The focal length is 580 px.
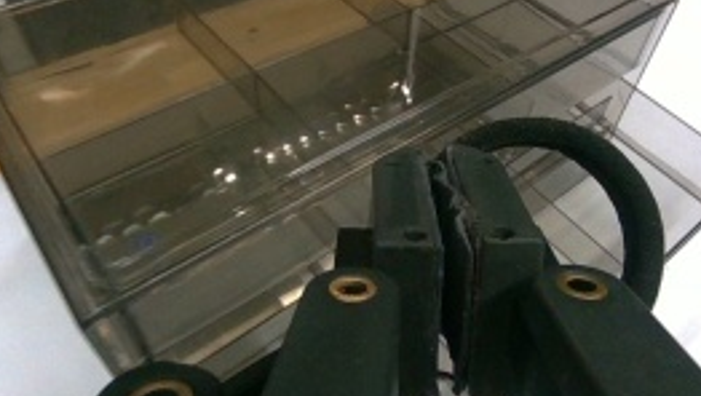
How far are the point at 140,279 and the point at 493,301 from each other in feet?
0.27

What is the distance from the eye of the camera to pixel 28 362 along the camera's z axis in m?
0.23

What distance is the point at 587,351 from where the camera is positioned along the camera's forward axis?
0.202ft

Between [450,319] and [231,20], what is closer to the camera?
[450,319]

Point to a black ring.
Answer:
(611, 188)

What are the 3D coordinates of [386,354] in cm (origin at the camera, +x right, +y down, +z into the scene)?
(0.4, 1.7, 6.2)

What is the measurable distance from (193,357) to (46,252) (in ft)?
0.16

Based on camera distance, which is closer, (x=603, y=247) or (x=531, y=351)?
(x=531, y=351)

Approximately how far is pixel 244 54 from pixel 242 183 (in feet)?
0.23

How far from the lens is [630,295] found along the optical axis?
7.1 cm

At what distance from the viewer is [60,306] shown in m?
0.24

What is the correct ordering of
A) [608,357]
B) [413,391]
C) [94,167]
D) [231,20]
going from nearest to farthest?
[608,357] < [413,391] < [94,167] < [231,20]

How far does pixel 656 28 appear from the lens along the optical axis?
224 mm

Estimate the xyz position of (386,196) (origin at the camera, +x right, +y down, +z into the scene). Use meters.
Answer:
(0.006, 0.000, 0.093)

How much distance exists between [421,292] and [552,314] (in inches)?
0.71

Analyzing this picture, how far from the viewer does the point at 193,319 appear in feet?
0.49

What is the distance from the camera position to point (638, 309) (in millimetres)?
69

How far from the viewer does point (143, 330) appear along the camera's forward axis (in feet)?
0.46
